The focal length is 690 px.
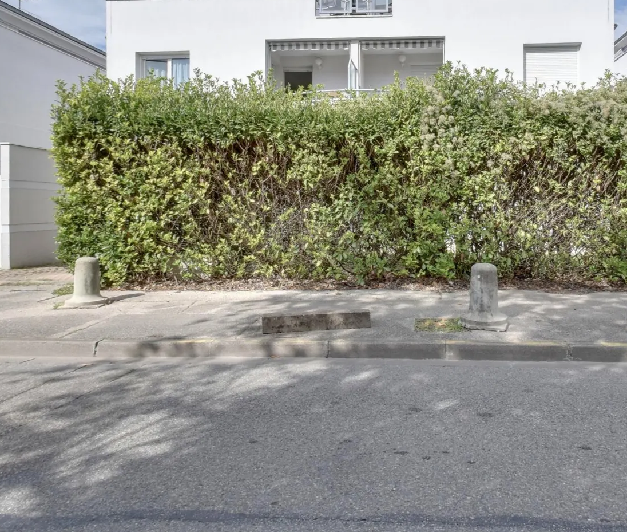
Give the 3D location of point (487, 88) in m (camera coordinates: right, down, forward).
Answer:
(2.51, -2.61, 10.16)

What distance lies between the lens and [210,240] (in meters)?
10.5

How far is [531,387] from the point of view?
226 inches

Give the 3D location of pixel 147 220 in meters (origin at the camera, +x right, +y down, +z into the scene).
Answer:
(-2.52, -0.70, 10.21)

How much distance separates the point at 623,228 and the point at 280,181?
16.3 ft

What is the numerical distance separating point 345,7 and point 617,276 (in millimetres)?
11604

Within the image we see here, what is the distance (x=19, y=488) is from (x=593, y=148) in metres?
9.13

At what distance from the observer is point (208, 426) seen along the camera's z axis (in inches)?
181

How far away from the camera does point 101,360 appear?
6.60 meters

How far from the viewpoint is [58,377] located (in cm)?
587

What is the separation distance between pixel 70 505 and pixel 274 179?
7.52 meters

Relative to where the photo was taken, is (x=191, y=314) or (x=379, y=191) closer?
(x=191, y=314)

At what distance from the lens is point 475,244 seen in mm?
10403

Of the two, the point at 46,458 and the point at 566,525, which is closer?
the point at 566,525

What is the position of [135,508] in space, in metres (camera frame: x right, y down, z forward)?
(-0.87, 1.16, 3.36)

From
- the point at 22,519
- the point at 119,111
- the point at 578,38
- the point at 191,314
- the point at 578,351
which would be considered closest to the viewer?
the point at 22,519

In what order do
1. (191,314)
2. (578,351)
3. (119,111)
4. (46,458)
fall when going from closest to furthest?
(46,458) < (578,351) < (191,314) < (119,111)

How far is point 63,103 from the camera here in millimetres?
10354

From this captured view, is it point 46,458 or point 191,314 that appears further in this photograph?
point 191,314

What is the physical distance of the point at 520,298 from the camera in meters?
9.38

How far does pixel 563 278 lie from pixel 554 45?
9711 millimetres

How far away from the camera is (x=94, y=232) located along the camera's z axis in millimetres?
10287

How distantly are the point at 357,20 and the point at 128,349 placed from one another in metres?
14.4
